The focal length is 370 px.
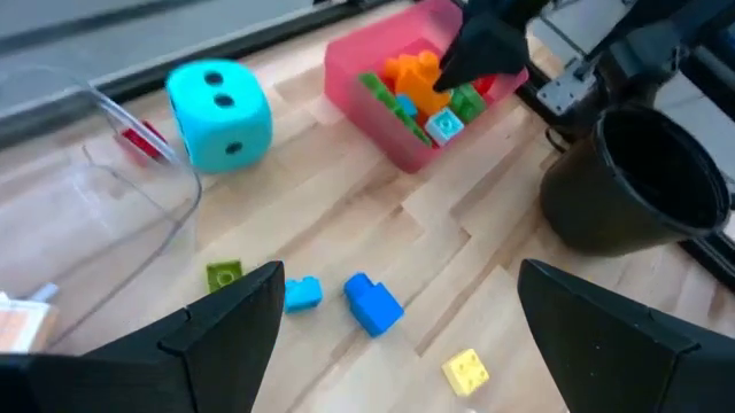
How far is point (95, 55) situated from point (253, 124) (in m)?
1.55

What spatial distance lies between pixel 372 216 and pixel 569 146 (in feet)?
1.20

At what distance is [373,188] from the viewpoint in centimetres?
44.1

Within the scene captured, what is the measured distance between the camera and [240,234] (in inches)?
14.52

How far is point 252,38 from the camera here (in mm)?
475

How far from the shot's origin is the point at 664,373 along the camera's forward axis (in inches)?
2.38

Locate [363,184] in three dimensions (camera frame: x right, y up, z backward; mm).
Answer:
(-8, 30, -440)

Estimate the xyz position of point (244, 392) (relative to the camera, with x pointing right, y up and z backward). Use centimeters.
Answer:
(-2.8, -4.0, -8.1)

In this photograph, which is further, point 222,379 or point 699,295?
point 699,295

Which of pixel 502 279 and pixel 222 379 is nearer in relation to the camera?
pixel 222 379

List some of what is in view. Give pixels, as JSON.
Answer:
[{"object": "small green block", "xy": [223, 275]}, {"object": "clear tray", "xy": [128, 172]}]

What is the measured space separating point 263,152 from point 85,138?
172 millimetres

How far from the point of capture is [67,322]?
0.29 metres

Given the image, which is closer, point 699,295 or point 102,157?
point 102,157

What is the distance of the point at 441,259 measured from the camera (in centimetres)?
42.5

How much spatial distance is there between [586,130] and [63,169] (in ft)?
2.18

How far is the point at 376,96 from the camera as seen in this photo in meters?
0.42

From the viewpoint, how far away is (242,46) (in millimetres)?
463
